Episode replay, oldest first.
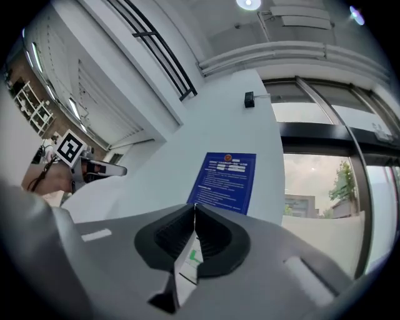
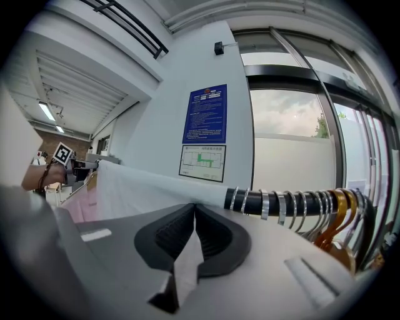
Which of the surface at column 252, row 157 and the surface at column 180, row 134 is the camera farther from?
surface at column 180, row 134

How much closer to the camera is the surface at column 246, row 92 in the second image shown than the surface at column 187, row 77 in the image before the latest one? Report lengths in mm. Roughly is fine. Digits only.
957

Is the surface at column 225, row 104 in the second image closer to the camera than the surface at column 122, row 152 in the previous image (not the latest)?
yes

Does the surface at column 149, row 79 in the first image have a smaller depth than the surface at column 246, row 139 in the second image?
no

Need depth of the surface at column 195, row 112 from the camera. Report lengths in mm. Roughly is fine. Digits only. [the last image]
640

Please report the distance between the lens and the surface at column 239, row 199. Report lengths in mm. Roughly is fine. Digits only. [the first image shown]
368

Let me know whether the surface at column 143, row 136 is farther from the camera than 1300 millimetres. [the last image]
no

